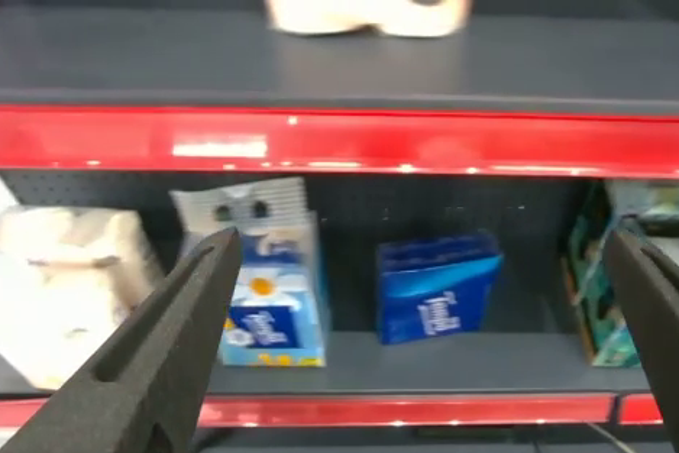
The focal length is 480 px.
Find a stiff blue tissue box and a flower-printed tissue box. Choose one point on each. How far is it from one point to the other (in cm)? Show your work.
Stiff blue tissue box: at (437, 272), depth ~ 56.8 cm
Flower-printed tissue box: at (277, 324), depth ~ 56.9 cm
Offset in the image plane ~ 20.1 cm
Depth offset = 56.9 - 56.8 = 0.1 cm
Total distance = sqrt(offset in the image plane**2 + depth offset**2) = sqrt(20.1**2 + 0.1**2) = 20.1 cm
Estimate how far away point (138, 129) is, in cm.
30.7
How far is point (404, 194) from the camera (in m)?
0.74
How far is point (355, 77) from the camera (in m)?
0.33
